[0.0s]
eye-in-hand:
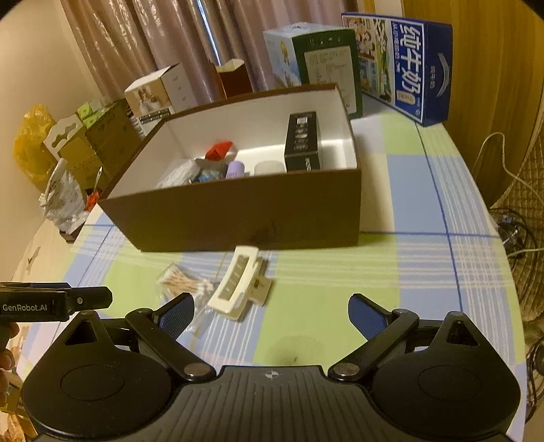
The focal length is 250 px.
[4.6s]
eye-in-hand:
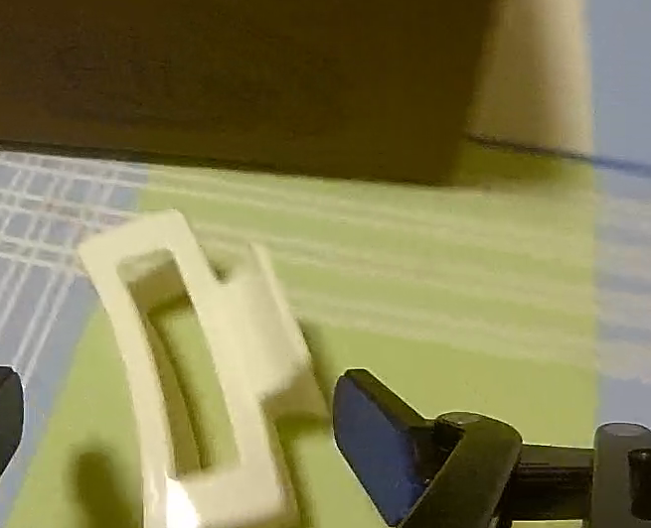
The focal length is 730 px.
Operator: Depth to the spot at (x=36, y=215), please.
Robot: about 0.223 m
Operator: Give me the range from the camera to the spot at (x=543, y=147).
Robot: about 0.245 m
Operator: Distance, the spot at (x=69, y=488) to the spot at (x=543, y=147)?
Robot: about 0.183 m
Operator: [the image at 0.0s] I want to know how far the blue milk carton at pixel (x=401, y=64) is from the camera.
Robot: about 0.374 m
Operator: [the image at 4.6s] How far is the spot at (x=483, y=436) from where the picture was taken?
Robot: about 0.098 m
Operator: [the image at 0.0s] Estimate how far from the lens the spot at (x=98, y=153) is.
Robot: about 0.987 m
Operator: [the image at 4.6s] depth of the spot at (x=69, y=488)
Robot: about 0.178 m
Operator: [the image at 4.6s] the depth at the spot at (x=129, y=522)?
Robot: about 0.175 m
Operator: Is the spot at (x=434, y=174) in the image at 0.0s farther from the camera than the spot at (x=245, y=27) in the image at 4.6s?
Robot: yep
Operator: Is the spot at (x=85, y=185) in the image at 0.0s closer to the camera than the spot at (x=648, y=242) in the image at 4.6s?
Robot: nope
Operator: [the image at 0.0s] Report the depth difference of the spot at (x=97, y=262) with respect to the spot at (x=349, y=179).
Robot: about 0.174 m
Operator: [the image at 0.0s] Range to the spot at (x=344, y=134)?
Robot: about 0.420 m
